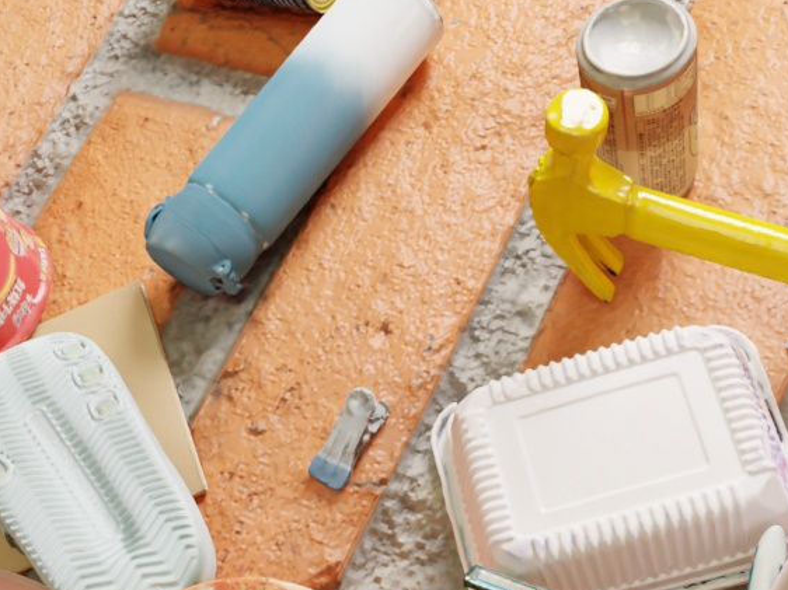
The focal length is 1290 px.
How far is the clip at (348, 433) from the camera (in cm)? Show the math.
Edge pixels: (374, 395), (322, 484)
Real size ≈ 5.6 cm
Size in pixels = √((374 − 322)² + (484 − 395)²) = 103 px
Distance from the camera = focal length × real size ÷ size in pixels = 1290 × 5.6 ÷ 103 = 70.1 cm
